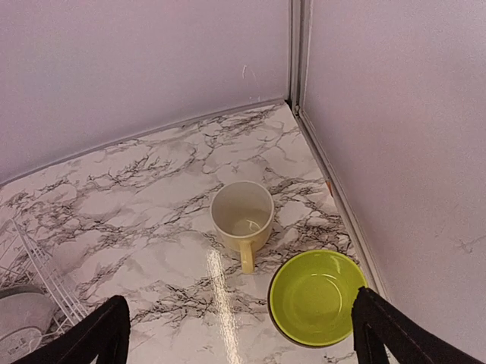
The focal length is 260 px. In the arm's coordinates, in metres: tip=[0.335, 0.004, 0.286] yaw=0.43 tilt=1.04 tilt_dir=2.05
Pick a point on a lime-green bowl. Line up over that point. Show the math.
Lime-green bowl: at (313, 292)
Spot straight below the gripper: (256, 326)
Offset right in the picture ≈ 0.074 m
Offset up in the picture ≈ 0.036 m
Picture right, in the arm's axes = (cos(yaw), sin(yaw)) = (cos(0.43), sin(0.43)) = (0.909, 0.417)
Picture up, in the arm's axes = (-sin(yaw), cos(yaw)) = (-0.417, 0.909)
Move = offset right × picture right + offset up × picture up = 0.074 × (0.909, 0.417) + 0.036 × (-0.417, 0.909) = (0.052, 0.064) m
Target = tip + move = (0.335, 0.004) + (0.052, 0.064) = (0.387, 0.068) m
Length of the move = √(0.052² + 0.064²) = 0.082 m
Lined up before the move (within 0.02 m)? 0.082 ≥ 0.02, so no
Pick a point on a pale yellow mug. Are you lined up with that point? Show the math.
Pale yellow mug: at (241, 210)
Spot straight below the gripper: (256, 326)
Offset right in the picture ≈ -0.014 m
Offset up in the picture ≈ 0.162 m
Picture right, in the arm's axes = (cos(yaw), sin(yaw)) = (cos(0.43), sin(0.43)) = (0.909, 0.417)
Picture up, in the arm's axes = (-sin(yaw), cos(yaw)) = (-0.417, 0.909)
Move = offset right × picture right + offset up × picture up = -0.014 × (0.909, 0.417) + 0.162 × (-0.417, 0.909) = (-0.080, 0.141) m
Target = tip + move = (0.335, 0.004) + (-0.080, 0.141) = (0.255, 0.145) m
Length of the move = √((-0.080)² + 0.141²) = 0.162 m
Lined up (within 0.02 m)? 0.162 ≥ 0.02, so no
